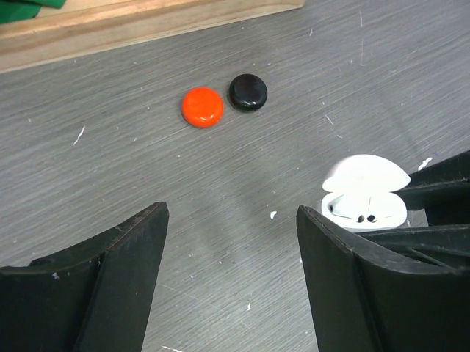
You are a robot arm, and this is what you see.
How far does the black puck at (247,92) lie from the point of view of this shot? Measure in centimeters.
~35.3 cm.

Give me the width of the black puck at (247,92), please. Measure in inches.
~1.9 in.

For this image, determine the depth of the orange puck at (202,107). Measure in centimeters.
~33.7 cm.

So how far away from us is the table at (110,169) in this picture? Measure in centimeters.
~32.1 cm.

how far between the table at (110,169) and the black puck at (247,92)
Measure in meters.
~0.184 m.

